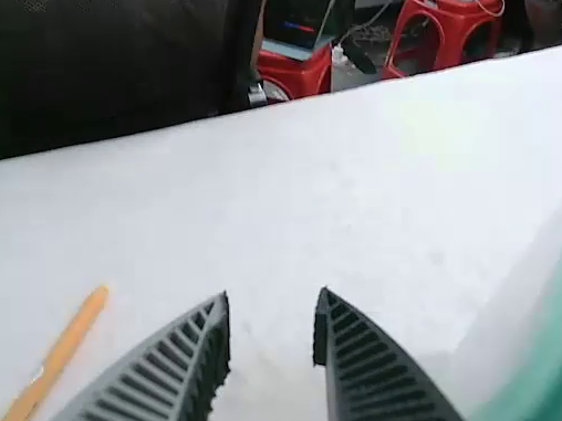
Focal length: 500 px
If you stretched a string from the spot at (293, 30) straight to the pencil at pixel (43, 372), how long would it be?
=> 1135 millimeters
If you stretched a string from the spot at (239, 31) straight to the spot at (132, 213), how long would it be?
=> 313 millimeters
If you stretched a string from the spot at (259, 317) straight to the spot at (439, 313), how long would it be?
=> 117 millimeters
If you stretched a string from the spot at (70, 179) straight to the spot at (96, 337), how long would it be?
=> 162 millimeters
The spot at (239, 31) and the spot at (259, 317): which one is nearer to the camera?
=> The spot at (259, 317)
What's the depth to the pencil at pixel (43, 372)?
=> 282 millimeters
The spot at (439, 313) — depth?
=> 330 millimeters
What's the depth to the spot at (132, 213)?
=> 385 millimeters
